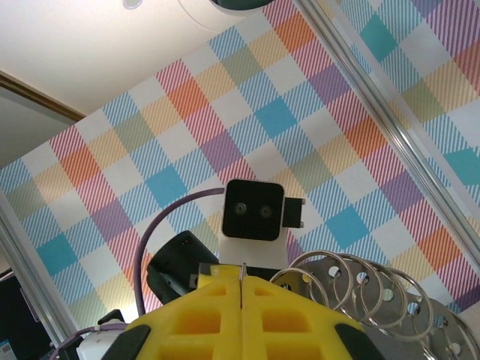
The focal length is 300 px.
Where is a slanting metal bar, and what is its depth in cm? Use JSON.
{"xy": [390, 127], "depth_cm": 77.2}
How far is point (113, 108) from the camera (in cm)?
81.3
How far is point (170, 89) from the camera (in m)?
0.813
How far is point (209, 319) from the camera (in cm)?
7.2
